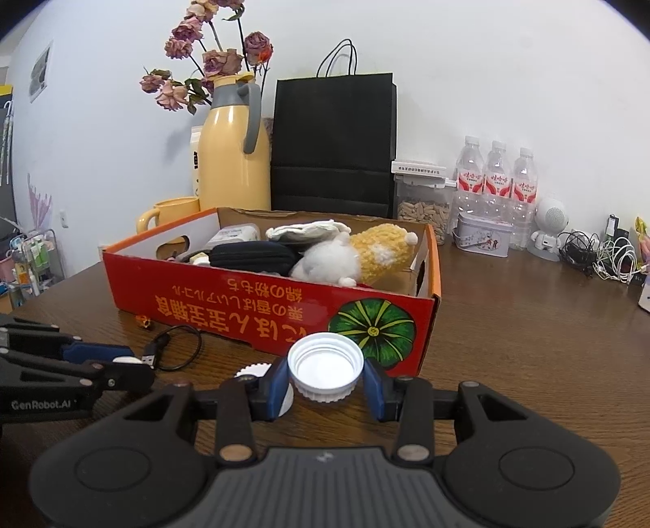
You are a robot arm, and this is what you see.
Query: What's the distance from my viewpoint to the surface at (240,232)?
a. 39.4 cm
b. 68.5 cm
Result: a
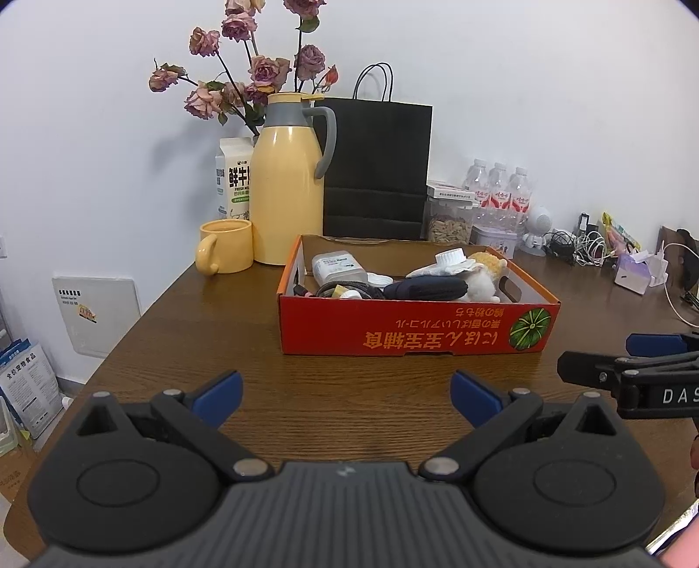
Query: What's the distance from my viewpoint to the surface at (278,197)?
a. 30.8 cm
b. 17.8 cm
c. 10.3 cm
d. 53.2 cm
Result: d
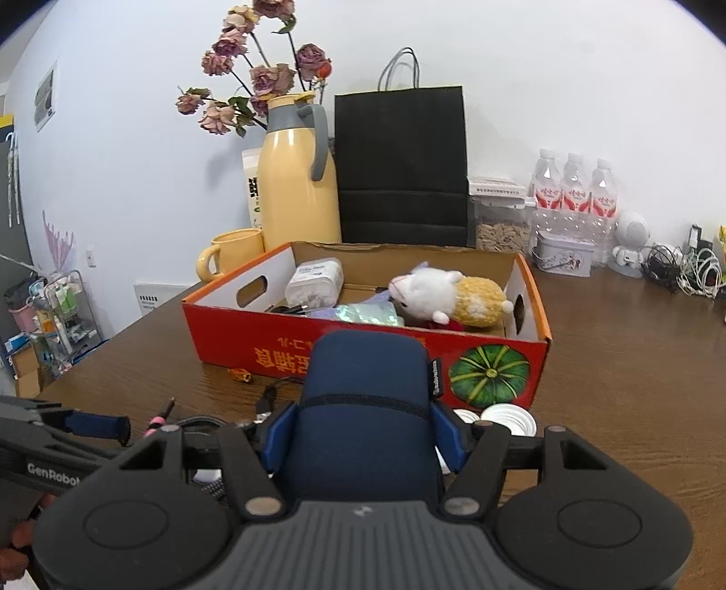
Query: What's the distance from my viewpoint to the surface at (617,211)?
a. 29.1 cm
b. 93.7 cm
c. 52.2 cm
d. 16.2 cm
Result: c
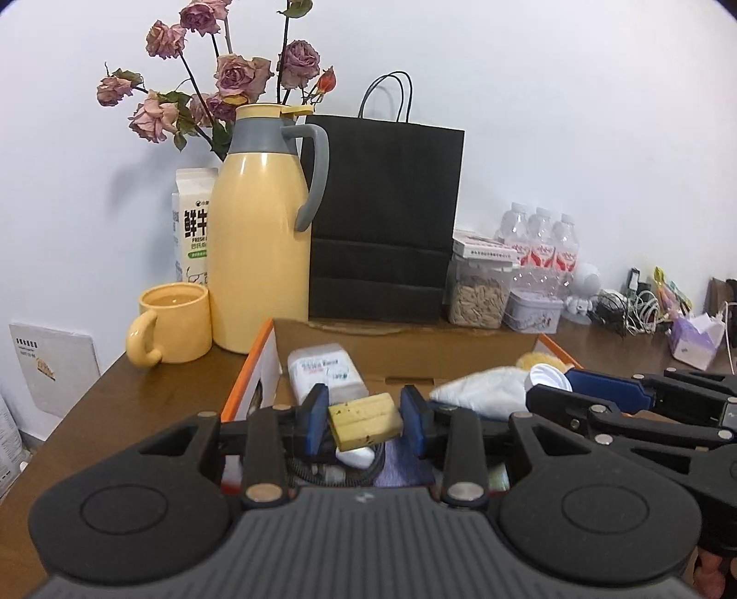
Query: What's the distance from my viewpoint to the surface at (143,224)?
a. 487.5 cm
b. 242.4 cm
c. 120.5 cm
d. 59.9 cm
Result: d
